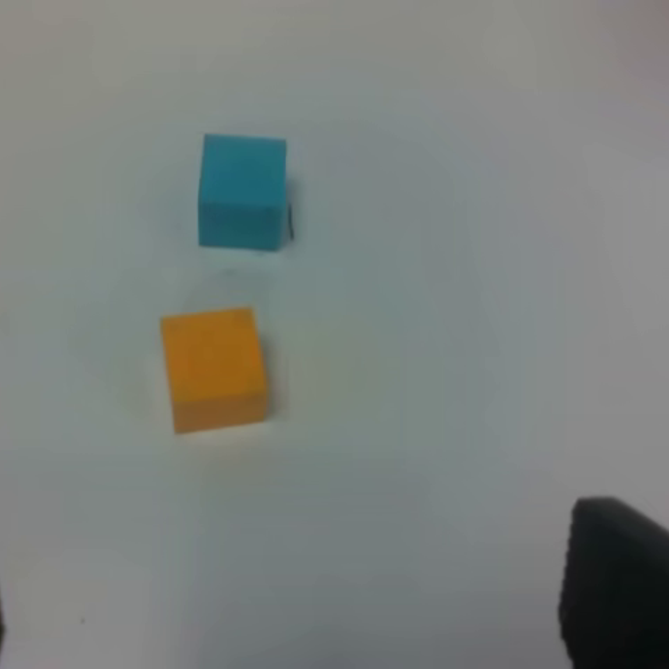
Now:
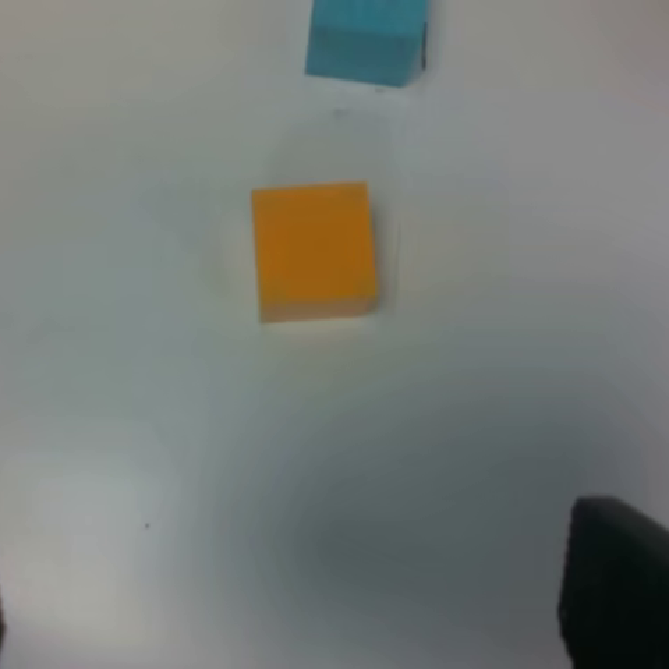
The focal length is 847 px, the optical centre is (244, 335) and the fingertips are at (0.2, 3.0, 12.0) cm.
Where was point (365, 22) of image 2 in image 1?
[240, 197]
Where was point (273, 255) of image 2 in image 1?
[181, 364]
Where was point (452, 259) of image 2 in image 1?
[330, 374]
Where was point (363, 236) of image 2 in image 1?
[252, 346]
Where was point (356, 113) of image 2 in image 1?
[240, 271]
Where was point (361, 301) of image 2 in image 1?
[258, 404]
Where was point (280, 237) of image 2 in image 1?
[186, 350]
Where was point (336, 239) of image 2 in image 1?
[231, 349]
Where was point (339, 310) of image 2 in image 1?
[240, 411]
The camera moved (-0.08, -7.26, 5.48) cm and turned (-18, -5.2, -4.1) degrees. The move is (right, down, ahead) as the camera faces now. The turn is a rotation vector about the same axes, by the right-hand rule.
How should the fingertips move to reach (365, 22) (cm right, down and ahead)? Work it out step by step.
In image 1: (240, 197)
Lens distortion: small
With the camera's turn undone = (240, 197) rotated by (18, 5.2, 4.1) degrees = (343, -100)
Shift in y = -100 - 22 = -122 px
Pixels from centre = -100 - 335 = -435 px
Depth = (focal length × move down - pixels from centre × move ahead) / shift = (847 × (-7.26) - (-435) × 5.48) / (-122) = (-6149.22 - (-2383.8)) / (-122) = -3765.42 / (-122) = 30.9 cm
Right of the camera = (x - centre x) × depth / focal length = (365 - 244) × 30.9 / 847 = 4.4 cm
Down from the camera = (y - centre y) × depth / focal length = (22 - 335) × 30.9 / 847 = -11.4 cm
From the fingertips = (right, down, depth) - fingertips = (4.4, -11.4, 30.9) - (0.2, 3.0, 12.0) = (4.2, -14.4, 18.9) cm
Between the fingers? no
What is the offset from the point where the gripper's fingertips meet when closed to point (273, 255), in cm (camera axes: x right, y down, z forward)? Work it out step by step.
In image 1: (181, 364)
Lens distortion: small
With the camera's turn undone = (181, 364) rotated by (18, 5.2, 4.1) degrees = (265, 90)
Shift in y = 90 - 255 = -165 px
Pixels from centre = 90 - 335 = -245 px
Depth = (focal length × move down - pixels from centre × move ahead) / shift = (847 × (-7.26) - (-245) × 5.48) / (-165) = (-6149.22 - (-1342.6)) / (-165) = -4806.62 / (-165) = 29.1 cm
Right of the camera = (x - centre x) × depth / focal length = (273 - 244) × 29.1 / 847 = 1.0 cm
Down from the camera = (y - centre y) × depth / focal length = (255 - 335) × 29.1 / 847 = -2.7 cm
From the fingertips = (right, down, depth) - fingertips = (1.0, -2.7, 29.1) - (0.2, 3.0, 12.0) = (0.8, -5.7, 17.1) cm
Between the fingers? no
